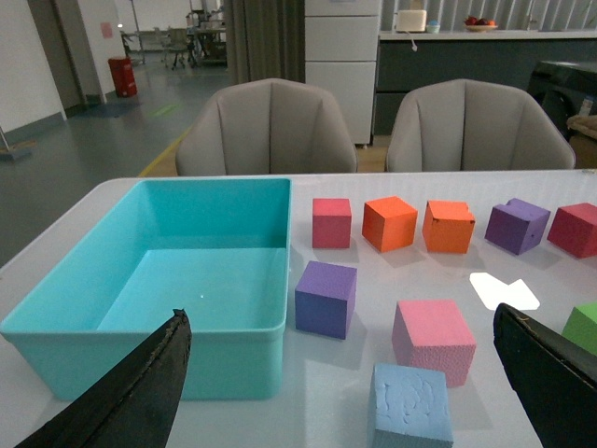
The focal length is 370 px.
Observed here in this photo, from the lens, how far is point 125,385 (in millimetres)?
71

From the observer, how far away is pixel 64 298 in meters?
0.38

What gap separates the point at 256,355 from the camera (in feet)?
1.03

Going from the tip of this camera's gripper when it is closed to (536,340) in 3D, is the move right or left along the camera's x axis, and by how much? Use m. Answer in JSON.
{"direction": "right", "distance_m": 0.044}

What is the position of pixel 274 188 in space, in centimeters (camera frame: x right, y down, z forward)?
(-3.7, -6.4, 57.7)

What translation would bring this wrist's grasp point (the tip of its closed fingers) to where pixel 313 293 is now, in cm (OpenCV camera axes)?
(0.8, 4.7, 29.6)

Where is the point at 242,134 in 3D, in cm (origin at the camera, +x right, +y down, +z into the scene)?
(-15.7, -26.4, 103.7)

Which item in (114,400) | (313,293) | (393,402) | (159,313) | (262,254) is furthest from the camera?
(262,254)

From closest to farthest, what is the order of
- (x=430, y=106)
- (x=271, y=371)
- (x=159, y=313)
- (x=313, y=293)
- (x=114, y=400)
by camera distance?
(x=114, y=400), (x=271, y=371), (x=313, y=293), (x=159, y=313), (x=430, y=106)

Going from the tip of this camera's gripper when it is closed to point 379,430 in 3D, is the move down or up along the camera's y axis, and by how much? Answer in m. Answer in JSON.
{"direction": "down", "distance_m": 0.127}

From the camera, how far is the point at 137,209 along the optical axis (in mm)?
558

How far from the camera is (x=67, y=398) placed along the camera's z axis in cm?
35.0

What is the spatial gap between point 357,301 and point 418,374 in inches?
7.04

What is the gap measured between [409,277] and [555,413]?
46.0cm

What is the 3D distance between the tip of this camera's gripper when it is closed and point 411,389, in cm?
23.7

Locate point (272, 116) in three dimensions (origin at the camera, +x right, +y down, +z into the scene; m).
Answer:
(-0.071, -0.318, 1.041)

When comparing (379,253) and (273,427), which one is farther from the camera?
(379,253)

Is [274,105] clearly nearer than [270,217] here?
No

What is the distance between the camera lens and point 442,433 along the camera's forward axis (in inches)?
10.48

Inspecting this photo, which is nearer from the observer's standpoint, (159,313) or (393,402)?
(393,402)

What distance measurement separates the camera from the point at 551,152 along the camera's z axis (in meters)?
0.97

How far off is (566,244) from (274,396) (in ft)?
1.65

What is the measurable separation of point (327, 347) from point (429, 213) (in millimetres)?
277

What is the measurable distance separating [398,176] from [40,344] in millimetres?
742

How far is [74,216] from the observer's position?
2.337 ft

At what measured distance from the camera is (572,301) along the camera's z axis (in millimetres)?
478

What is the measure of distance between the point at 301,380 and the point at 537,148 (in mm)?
964
